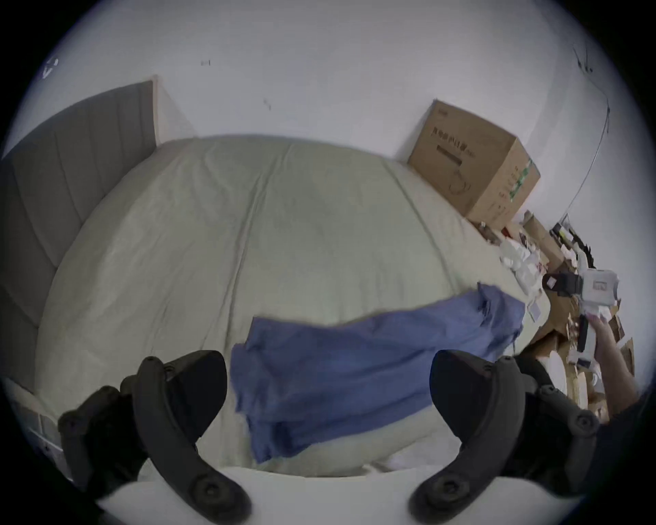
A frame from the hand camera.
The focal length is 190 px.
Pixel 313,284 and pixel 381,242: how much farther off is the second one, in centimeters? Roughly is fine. 12 cm
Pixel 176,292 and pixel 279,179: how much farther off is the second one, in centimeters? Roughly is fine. 28 cm
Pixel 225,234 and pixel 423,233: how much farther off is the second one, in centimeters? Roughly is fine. 19 cm
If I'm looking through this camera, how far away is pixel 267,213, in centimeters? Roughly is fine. 41 cm
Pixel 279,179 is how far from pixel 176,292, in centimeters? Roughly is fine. 42 cm
